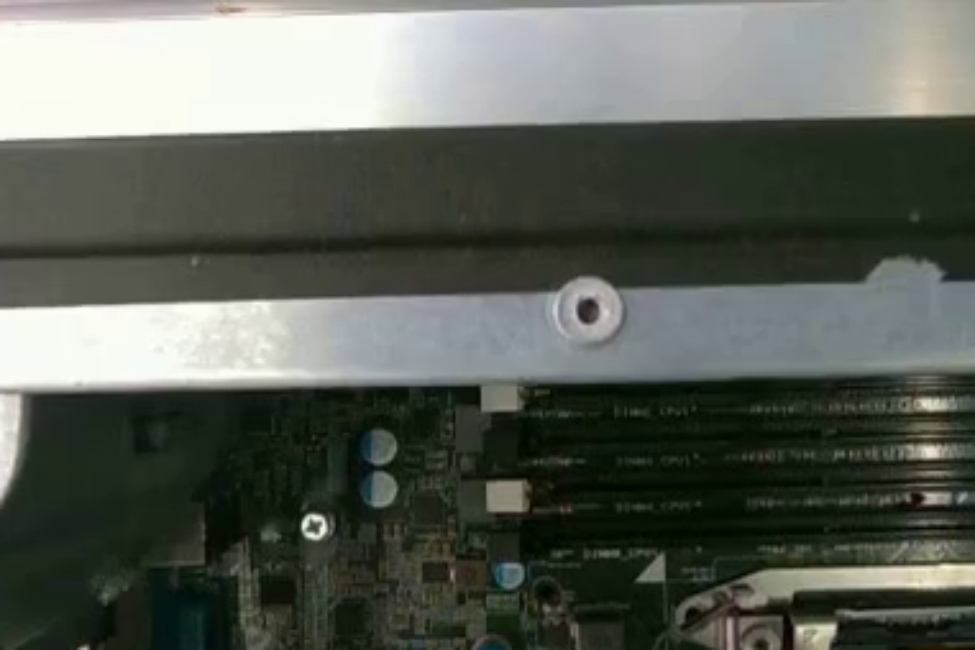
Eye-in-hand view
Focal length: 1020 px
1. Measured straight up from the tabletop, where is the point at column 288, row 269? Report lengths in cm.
17.8cm
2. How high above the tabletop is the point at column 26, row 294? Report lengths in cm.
17.8cm
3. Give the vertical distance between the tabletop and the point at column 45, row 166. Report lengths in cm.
17.9cm
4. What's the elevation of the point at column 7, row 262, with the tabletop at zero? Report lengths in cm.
17.7cm
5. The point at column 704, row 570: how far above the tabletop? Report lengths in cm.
3.1cm
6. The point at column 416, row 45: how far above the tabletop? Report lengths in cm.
0.0cm
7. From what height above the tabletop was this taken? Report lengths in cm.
25.2cm
